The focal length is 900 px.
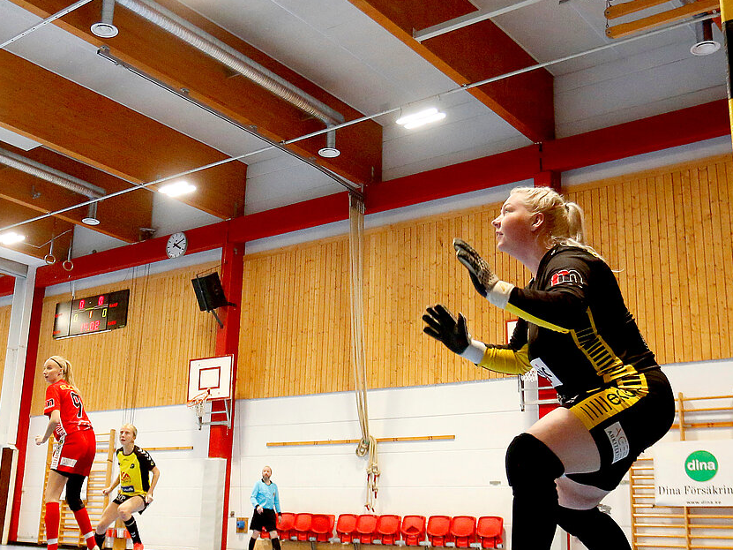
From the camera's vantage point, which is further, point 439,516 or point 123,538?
point 123,538

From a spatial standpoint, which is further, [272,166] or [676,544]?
[272,166]

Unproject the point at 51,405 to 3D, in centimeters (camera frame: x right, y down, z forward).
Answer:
(-282, 118, 780)

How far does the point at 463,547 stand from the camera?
44.3 feet

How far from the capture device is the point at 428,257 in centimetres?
1464

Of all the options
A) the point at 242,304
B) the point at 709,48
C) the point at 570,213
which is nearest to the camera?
the point at 570,213

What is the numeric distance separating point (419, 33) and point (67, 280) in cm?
1127

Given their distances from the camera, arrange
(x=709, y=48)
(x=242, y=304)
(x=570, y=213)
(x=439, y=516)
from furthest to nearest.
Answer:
(x=242, y=304) → (x=439, y=516) → (x=709, y=48) → (x=570, y=213)

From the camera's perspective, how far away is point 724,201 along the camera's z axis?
40.9 feet

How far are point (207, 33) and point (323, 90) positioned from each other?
280cm

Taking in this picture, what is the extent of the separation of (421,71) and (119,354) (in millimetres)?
8803

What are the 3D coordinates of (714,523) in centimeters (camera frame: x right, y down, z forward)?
(413, 299, 1206)

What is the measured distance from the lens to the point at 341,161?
48.1 ft

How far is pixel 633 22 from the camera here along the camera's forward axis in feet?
37.3

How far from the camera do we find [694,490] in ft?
39.6

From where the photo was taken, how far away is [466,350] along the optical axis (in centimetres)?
365

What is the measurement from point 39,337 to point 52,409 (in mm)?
12678

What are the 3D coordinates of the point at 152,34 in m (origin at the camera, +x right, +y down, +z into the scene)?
(-2.85, -3.21, 11.61)

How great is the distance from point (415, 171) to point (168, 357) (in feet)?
20.1

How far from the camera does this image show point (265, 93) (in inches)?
533

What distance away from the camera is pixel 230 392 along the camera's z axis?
15877mm

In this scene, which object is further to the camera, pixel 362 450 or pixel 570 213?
pixel 362 450

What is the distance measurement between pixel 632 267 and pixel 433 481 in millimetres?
4193
